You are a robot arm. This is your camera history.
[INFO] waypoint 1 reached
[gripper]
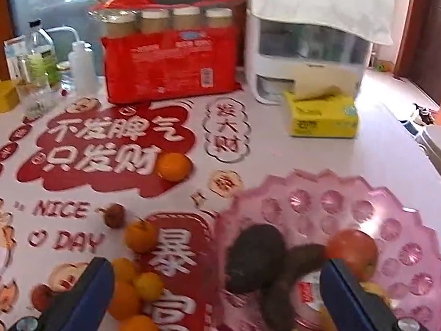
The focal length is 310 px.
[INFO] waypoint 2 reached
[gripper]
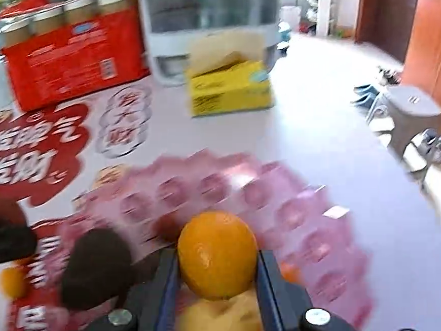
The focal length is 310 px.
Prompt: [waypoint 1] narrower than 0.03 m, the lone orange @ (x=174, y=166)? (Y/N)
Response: N.

